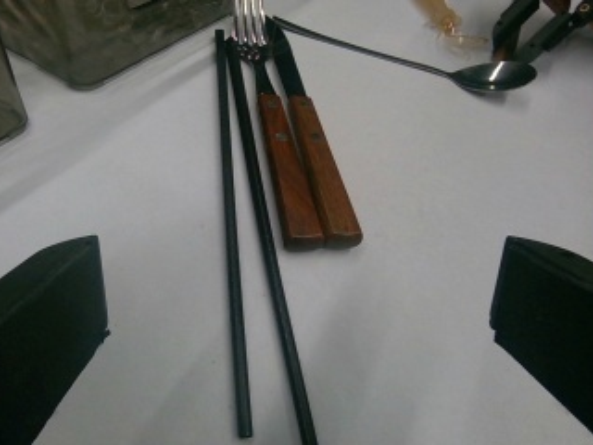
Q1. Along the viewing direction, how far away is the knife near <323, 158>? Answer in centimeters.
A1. It's 19.3 centimeters away.

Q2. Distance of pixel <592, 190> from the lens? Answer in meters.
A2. Approximately 0.246 meters.

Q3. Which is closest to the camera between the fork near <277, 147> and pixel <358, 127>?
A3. Going with the fork near <277, 147>.

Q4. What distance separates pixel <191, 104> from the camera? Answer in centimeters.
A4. The camera is 21.5 centimeters from pixel <191, 104>.

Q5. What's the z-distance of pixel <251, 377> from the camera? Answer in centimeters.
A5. Estimated at 13.4 centimeters.

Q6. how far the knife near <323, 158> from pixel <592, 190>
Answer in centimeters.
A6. That's roughly 16.6 centimeters.

